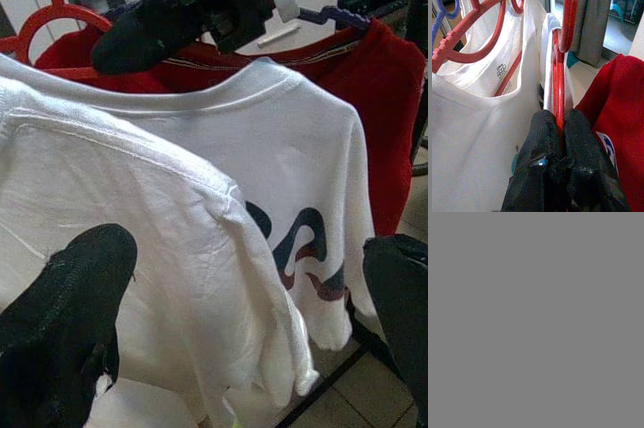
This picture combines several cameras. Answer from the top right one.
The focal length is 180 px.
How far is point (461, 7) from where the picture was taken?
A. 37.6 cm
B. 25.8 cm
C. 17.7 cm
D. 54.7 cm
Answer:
B
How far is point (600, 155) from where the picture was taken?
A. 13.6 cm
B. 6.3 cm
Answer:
B
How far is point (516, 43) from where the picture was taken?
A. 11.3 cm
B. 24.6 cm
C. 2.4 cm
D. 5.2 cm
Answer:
B
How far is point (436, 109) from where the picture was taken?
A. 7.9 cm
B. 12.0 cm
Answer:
B
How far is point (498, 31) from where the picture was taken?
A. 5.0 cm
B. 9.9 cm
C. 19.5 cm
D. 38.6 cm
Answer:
C
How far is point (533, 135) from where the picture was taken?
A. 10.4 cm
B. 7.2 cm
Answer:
B
